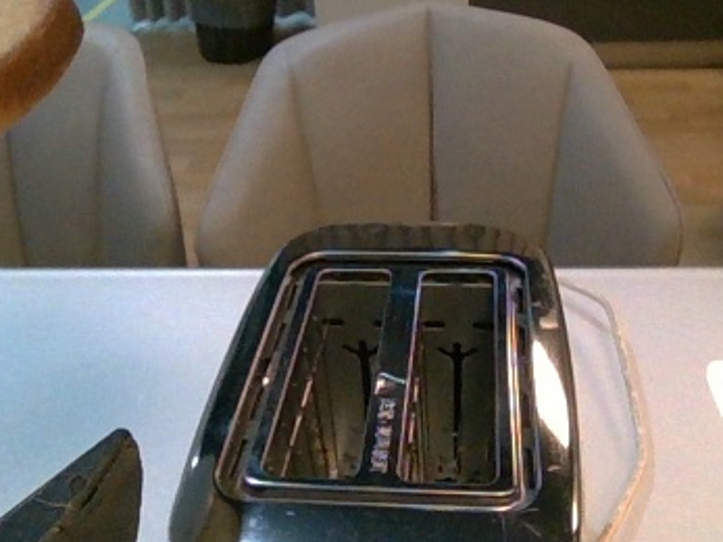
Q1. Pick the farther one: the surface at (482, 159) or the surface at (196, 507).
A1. surface at (482, 159)

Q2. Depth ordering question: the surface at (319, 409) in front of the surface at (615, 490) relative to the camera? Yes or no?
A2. yes

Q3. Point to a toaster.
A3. (394, 480)

